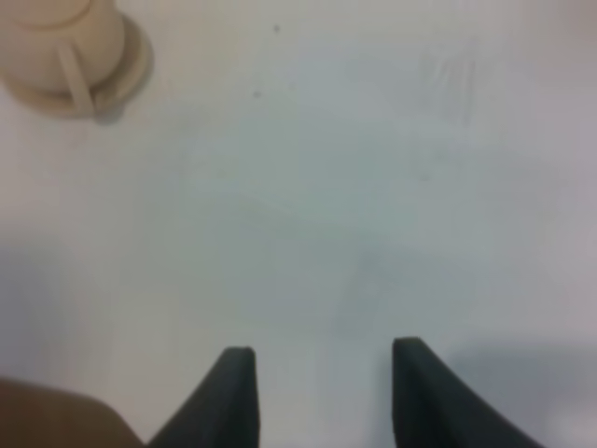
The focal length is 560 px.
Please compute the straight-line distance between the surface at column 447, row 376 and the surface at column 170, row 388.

about 27.8 centimeters

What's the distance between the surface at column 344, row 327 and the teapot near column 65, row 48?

about 25.6 centimeters

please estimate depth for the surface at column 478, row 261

about 37.8 centimeters

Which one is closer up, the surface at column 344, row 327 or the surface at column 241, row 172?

the surface at column 344, row 327

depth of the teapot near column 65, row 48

about 37.1 centimeters

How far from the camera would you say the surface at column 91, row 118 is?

about 43.3 centimeters

